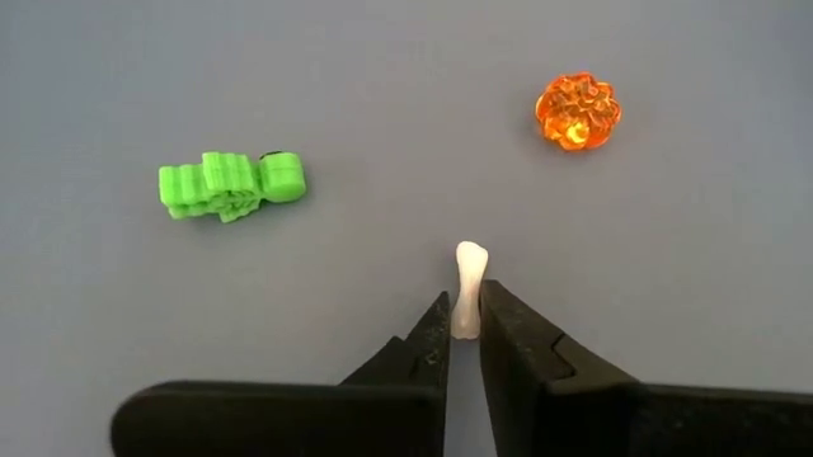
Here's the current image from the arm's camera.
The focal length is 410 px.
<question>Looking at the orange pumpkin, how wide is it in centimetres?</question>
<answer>~2.2 cm</answer>
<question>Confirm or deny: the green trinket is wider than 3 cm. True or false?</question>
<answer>false</answer>
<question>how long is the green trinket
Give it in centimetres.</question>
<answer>~3.4 cm</answer>
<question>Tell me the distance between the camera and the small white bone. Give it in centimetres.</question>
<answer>~10.3 cm</answer>
